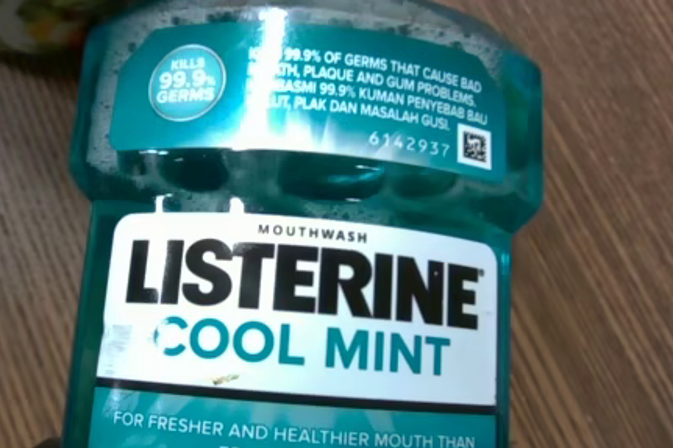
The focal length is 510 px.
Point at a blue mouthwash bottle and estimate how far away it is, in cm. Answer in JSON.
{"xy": [306, 138], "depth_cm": 6.6}
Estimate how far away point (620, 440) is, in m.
0.101
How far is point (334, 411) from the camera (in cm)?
6.5
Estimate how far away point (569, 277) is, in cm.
10.6
